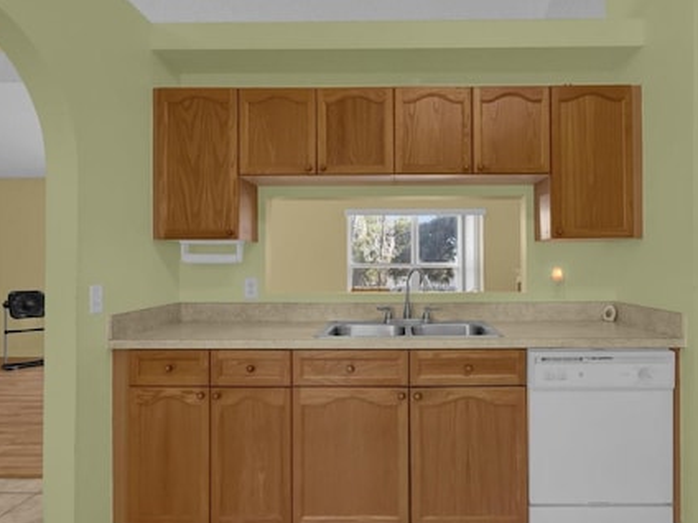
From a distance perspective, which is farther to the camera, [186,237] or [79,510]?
[186,237]

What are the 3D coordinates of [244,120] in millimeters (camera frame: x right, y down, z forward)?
(-512, -699, 3074)

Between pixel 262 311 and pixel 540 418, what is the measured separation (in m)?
1.62

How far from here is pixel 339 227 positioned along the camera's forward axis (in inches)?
208

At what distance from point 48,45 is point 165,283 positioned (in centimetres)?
133

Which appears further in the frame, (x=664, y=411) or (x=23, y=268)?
(x=23, y=268)

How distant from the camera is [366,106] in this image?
302 centimetres

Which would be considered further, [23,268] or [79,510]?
[23,268]

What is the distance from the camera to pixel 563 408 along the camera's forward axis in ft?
8.28

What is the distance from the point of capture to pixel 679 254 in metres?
2.47

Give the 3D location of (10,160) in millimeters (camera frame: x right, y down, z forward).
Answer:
(-4156, -1249, 7904)

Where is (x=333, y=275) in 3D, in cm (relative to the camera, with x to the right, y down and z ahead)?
(-14, 14, 606)

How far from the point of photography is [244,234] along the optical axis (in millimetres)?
3207

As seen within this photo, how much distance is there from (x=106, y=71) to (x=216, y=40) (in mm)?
567

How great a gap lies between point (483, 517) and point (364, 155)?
177 cm

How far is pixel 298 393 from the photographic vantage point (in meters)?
2.65

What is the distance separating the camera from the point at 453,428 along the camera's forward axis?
8.45ft

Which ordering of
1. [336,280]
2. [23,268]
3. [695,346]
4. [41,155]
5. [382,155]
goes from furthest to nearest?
[23,268] → [41,155] → [336,280] → [382,155] → [695,346]

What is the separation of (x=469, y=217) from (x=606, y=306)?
1644mm

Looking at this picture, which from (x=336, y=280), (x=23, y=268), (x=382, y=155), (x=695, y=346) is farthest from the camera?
(x=23, y=268)

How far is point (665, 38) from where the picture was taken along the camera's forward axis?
2599 millimetres

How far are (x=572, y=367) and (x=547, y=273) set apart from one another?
0.86m

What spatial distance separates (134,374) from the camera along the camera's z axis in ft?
8.96
